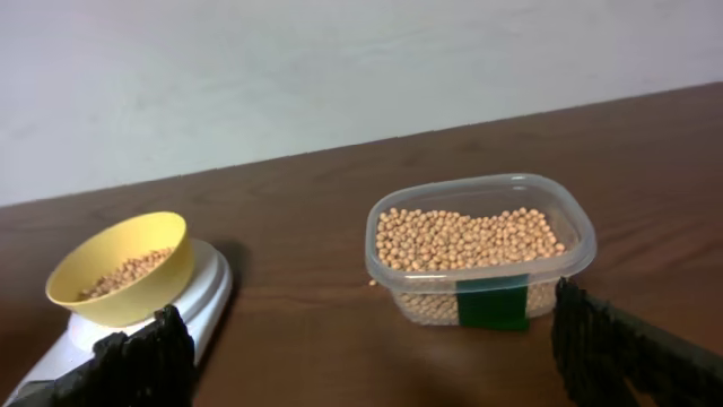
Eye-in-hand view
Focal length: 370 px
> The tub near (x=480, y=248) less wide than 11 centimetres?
nope
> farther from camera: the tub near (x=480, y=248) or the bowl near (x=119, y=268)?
bowl
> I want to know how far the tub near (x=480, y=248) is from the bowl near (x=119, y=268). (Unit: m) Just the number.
0.350
